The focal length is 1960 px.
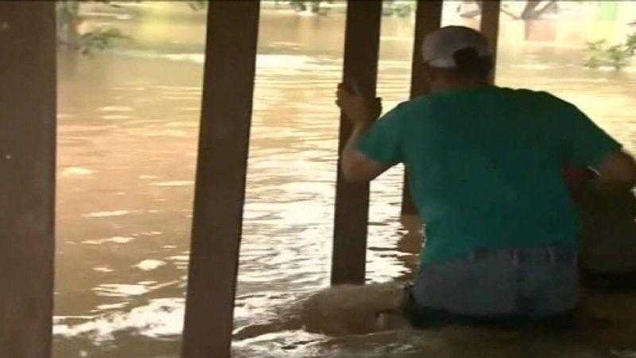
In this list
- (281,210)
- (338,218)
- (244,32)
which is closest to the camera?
(244,32)

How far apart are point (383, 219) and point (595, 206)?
2.80 metres

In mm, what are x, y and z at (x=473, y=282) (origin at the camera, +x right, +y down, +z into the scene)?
(386, 258, 4879)

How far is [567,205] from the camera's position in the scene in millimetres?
4871

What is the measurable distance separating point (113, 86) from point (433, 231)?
12.3 metres

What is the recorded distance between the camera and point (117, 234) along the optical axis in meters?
8.09

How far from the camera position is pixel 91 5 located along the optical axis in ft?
14.6

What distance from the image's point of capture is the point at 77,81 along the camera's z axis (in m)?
17.7

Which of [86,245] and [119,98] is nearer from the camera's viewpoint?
[86,245]

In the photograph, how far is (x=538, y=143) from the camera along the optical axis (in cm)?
475

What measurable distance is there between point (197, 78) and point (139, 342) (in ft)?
42.8

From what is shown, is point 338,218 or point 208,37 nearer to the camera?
point 208,37

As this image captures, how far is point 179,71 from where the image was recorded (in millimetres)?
19344

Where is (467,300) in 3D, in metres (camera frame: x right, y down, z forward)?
(0.37, 0.30, 4.94)

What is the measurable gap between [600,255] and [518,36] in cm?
2298

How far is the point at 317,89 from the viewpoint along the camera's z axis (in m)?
17.6

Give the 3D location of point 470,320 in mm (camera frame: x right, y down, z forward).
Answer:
(388, 360, 5012)

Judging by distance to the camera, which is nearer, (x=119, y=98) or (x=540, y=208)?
(x=540, y=208)

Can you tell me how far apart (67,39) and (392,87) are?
3480 millimetres

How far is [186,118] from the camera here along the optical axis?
14.3 m

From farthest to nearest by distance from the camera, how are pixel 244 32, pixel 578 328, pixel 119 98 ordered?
pixel 119 98 > pixel 578 328 > pixel 244 32

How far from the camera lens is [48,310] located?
13.4 feet

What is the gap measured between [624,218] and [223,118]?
209 centimetres
